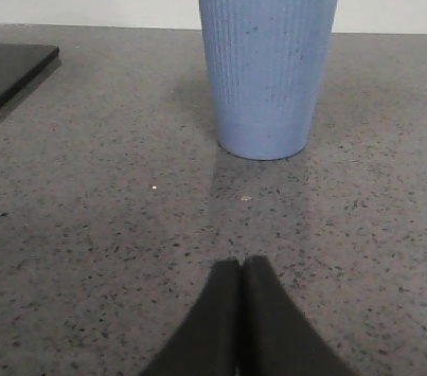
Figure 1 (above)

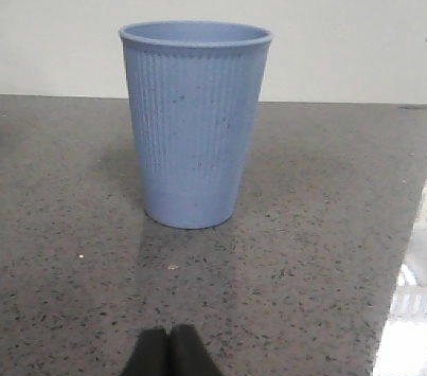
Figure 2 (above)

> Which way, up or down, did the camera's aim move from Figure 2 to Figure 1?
Down.
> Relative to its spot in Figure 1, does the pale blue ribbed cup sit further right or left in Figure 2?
Left.
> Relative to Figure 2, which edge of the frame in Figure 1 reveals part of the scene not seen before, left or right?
Left.
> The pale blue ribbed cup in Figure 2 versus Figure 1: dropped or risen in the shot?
Dropped.
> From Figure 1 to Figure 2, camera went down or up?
Up.
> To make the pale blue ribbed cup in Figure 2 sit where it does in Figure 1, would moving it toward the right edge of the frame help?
Yes.
